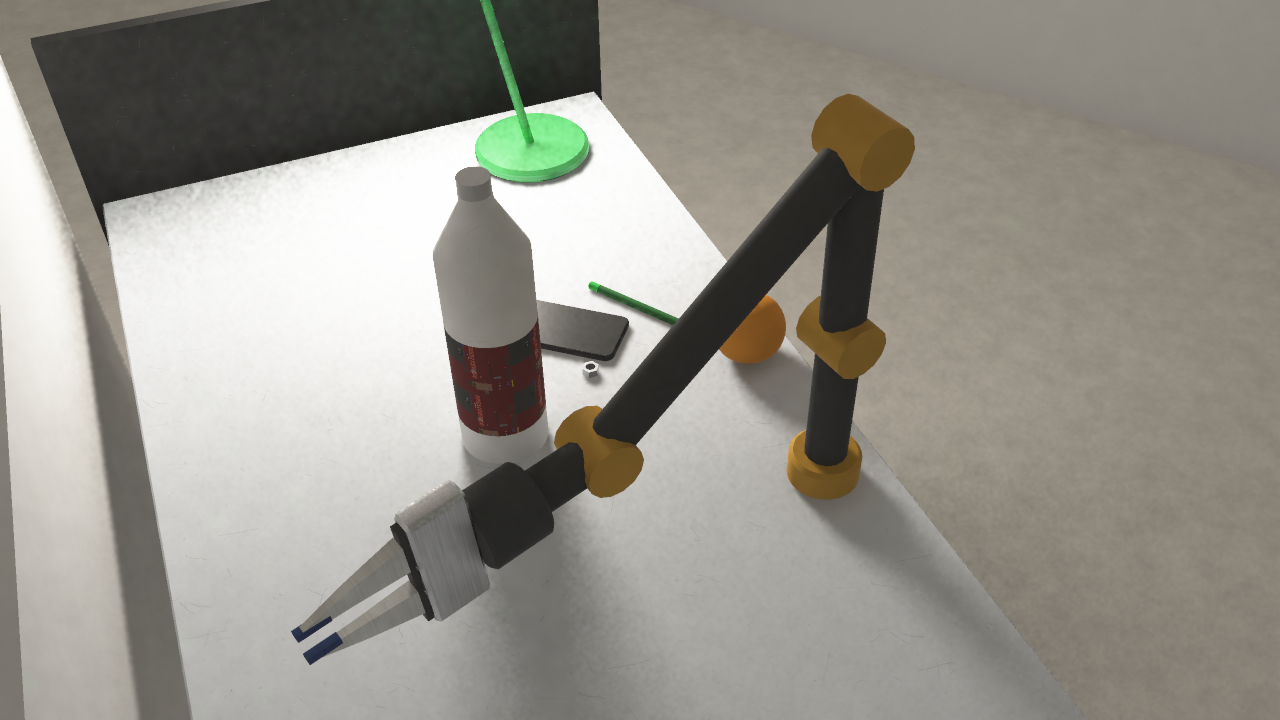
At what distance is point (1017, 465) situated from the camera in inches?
97.21

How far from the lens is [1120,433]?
2.531 metres

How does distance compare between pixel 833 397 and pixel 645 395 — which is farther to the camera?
pixel 833 397

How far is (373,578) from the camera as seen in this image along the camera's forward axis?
3.001 ft

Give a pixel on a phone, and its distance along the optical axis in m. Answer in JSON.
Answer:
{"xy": [580, 331], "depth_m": 1.340}

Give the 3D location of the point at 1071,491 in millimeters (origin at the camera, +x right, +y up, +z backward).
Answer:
(857, -261, -2416)

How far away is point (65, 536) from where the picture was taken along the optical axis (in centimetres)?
97.2

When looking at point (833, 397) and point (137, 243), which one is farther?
point (137, 243)

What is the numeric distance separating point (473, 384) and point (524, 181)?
494 mm

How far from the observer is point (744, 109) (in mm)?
3497

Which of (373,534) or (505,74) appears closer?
(373,534)

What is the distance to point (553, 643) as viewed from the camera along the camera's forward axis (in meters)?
1.051

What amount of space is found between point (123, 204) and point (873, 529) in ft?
3.372

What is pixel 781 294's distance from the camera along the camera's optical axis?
2.880 meters

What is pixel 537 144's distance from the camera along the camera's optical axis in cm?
160.2

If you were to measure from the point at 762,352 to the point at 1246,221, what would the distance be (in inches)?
90.66

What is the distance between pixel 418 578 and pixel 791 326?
1932 millimetres

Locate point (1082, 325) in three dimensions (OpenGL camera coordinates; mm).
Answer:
(1012, 79, -2784)
